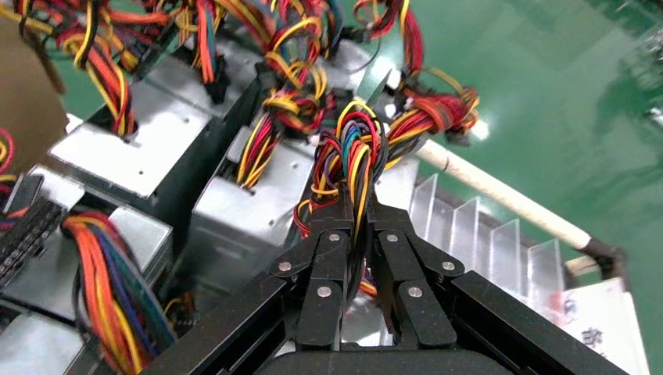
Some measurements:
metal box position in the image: 234,223
